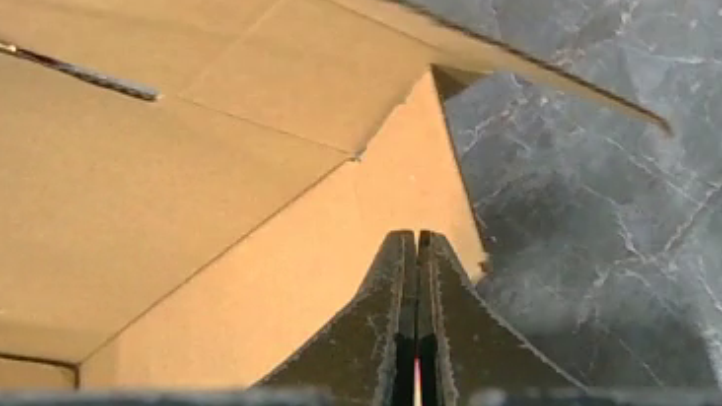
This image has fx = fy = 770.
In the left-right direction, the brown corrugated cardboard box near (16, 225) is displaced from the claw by 13 centimeters to the left.
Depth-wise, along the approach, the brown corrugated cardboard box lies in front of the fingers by 7 centimeters.
